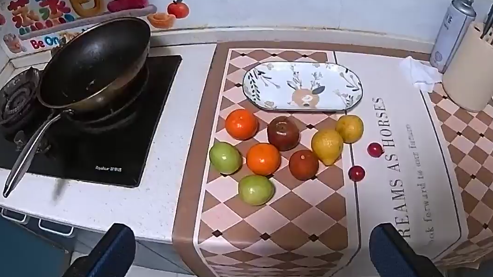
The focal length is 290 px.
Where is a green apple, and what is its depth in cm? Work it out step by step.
Pixel: (225, 158)
Endpoints: (212, 145), (237, 170)
Apparent size = sqrt((237 - 212)^2 + (170 - 145)^2) = 35 px
True size ≈ 6.3 cm
Distance from the camera = focal length * true size / apparent size = 290 * 6.3 / 35 = 52.2 cm
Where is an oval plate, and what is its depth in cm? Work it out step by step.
Pixel: (274, 85)
Endpoints: (242, 85), (361, 87)
Apparent size = sqrt((361 - 242)^2 + (87 - 85)^2) = 119 px
True size ≈ 27.8 cm
Distance from the camera = focal length * true size / apparent size = 290 * 27.8 / 119 = 67.7 cm
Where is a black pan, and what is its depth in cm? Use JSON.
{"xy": [93, 68], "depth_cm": 65.7}
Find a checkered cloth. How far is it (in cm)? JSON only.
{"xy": [292, 237], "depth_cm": 46.3}
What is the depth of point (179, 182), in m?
0.54
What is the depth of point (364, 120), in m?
0.60
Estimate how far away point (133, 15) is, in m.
0.72
